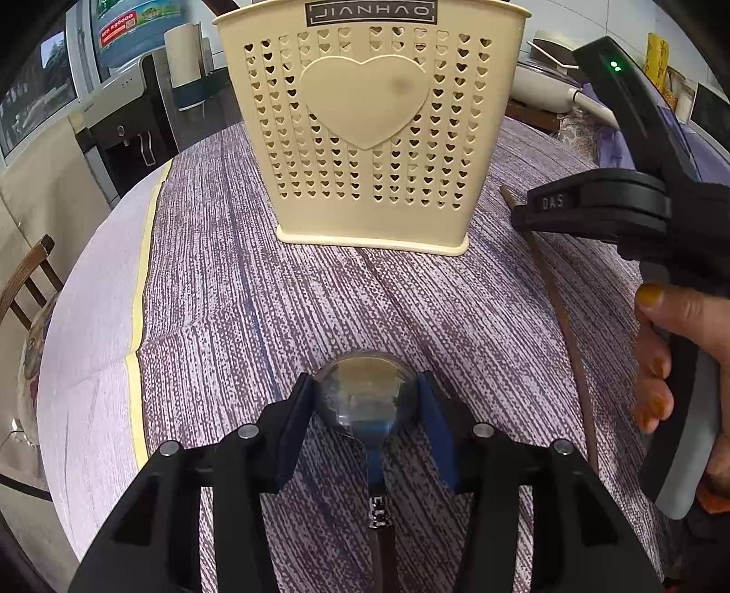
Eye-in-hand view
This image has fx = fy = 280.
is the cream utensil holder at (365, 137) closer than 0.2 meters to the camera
Yes.
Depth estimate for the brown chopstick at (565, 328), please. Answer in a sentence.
It's roughly 0.137 meters from the lens.
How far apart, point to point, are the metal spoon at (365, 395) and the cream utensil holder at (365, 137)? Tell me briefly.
roughly 0.118 meters
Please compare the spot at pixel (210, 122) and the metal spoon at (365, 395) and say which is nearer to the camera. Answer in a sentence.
The metal spoon at (365, 395) is in front.
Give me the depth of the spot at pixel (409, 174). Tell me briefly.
Roughly 0.134 meters.
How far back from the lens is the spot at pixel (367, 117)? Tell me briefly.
Depth: 0.108 meters.
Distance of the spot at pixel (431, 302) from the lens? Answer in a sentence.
It's roughly 0.150 meters from the lens.
